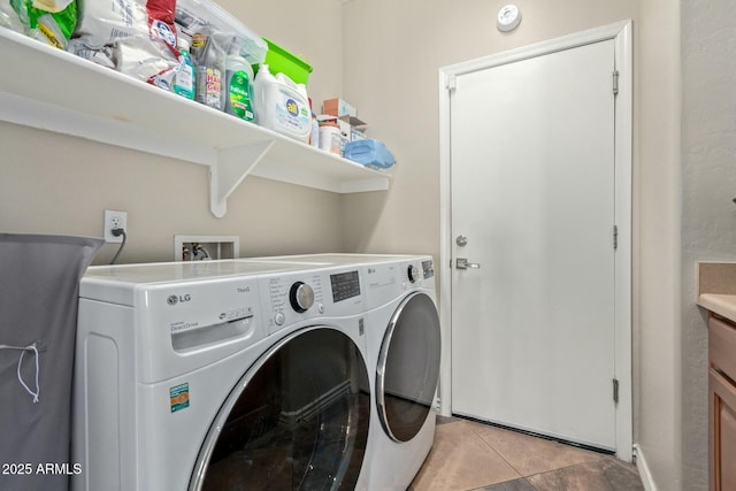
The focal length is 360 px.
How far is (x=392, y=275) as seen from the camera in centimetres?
130

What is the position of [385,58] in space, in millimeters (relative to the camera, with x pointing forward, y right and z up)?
(2264, 113, 1192)

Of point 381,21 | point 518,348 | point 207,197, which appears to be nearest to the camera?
point 207,197

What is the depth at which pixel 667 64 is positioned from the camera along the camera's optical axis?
123 centimetres

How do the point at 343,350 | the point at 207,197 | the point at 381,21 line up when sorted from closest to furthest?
the point at 343,350
the point at 207,197
the point at 381,21

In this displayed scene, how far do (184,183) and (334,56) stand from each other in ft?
4.72

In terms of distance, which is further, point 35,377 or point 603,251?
point 603,251

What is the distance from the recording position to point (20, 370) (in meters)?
0.66

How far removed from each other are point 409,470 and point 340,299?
894mm

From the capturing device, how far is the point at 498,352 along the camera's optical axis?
1952 mm

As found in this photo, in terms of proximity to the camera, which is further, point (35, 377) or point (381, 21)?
point (381, 21)

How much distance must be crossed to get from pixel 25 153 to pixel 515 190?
1.98 meters

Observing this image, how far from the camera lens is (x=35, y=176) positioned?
1048 millimetres

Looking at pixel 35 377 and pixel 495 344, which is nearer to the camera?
pixel 35 377

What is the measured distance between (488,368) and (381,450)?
101cm

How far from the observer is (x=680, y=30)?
43.4 inches

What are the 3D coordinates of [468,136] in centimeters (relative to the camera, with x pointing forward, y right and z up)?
(201, 57, 62)

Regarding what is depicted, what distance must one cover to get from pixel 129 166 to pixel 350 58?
1.66 metres

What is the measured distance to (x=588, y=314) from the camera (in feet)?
5.75

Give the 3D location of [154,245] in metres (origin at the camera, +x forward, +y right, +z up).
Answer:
(1.33, -0.80, 0.00)

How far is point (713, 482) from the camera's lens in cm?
101

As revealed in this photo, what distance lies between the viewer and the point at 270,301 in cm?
79

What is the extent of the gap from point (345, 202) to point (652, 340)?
1.77 metres
